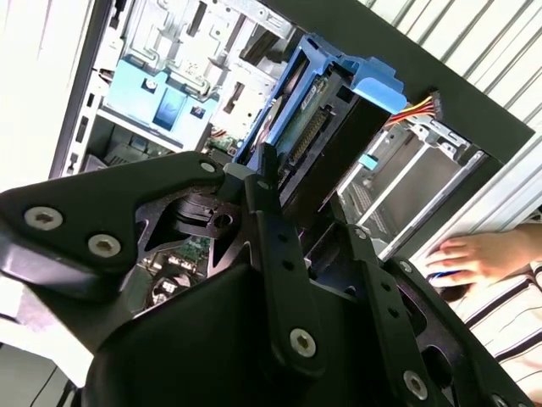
The picture puts point (190, 35) at a depth of twenty-six centimetres.
Along the camera's viewing axis, point (324, 58) is fourteen centimetres out.
Point (520, 110) sits forty-six centimetres from the camera.
